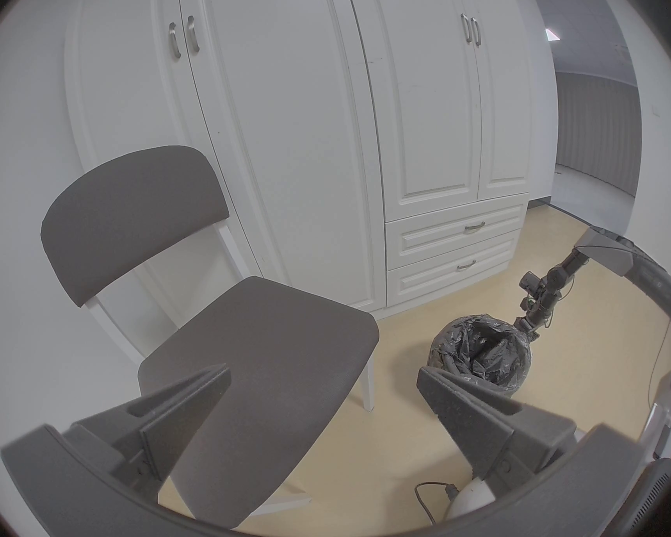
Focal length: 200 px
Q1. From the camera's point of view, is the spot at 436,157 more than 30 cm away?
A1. yes

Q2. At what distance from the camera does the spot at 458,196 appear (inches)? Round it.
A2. 24 in

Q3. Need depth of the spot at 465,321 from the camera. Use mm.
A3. 480 mm

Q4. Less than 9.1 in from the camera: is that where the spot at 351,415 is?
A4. no

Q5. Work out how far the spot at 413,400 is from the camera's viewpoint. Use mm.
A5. 559 mm

